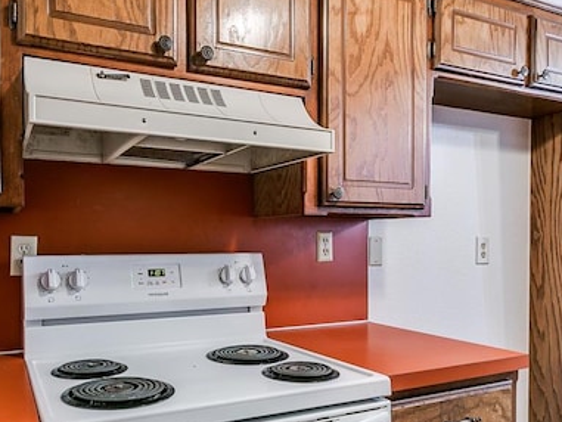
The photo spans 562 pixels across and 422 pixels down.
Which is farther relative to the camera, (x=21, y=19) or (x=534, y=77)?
(x=534, y=77)

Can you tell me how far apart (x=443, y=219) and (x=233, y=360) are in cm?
129

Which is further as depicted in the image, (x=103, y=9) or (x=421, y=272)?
(x=421, y=272)

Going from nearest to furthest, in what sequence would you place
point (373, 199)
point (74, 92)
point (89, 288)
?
point (74, 92), point (89, 288), point (373, 199)

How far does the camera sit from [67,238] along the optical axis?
1.58 meters

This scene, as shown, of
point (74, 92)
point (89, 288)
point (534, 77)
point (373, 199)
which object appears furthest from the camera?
point (534, 77)

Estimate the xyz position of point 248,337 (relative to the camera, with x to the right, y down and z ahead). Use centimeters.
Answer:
(-11, 41, 172)

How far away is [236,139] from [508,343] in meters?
1.88

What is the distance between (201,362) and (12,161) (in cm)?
69

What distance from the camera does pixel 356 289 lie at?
210 centimetres

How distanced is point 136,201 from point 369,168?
0.75m

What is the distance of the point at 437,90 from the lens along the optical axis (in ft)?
7.03

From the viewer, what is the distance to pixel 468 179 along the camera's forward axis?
2452 millimetres

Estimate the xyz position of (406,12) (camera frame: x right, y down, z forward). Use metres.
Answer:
(0.41, -0.65, 1.85)

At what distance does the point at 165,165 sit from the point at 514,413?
50.7 inches

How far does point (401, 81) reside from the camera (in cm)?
183

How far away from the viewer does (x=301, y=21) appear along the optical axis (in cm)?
167

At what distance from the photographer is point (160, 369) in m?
1.34

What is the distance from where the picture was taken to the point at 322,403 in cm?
119

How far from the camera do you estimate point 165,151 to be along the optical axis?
5.35 feet

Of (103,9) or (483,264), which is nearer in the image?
(103,9)

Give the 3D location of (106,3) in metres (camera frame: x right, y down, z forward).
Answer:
(-0.45, -0.53, 1.39)

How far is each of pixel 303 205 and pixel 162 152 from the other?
456mm
